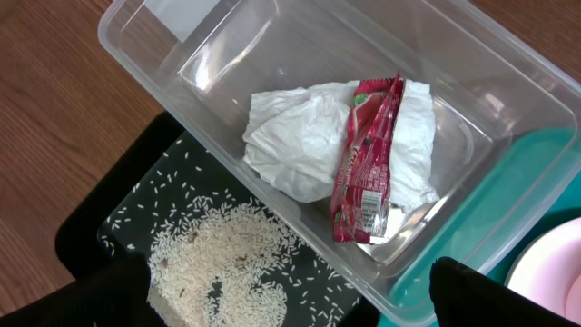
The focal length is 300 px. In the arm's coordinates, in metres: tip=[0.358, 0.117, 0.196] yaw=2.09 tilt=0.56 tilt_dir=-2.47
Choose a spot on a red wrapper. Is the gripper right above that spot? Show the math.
Red wrapper: pixel (359, 200)
Where the gripper would land: (304, 230)
Gap right in the picture ≈ 0.042 m
Gap up in the picture ≈ 0.019 m
Picture right, in the arm's axes = (cos(yaw), sin(yaw)) = (cos(2.09), sin(2.09)) = (-0.496, 0.868)
Picture up, in the arm's axes = (-sin(yaw), cos(yaw)) = (-0.868, -0.496)
Move = gap right × picture right + gap up × picture up = 0.042 × (-0.496, 0.868) + 0.019 × (-0.868, -0.496) = (-0.037, 0.027) m
Goal = tip + move = (0.358, 0.117) + (-0.037, 0.027) = (0.321, 0.144) m
Length of the move = √((-0.037)² + 0.027²) = 0.046 m
Lined up (within 0.02 m)? 0.046 ≥ 0.02, so no
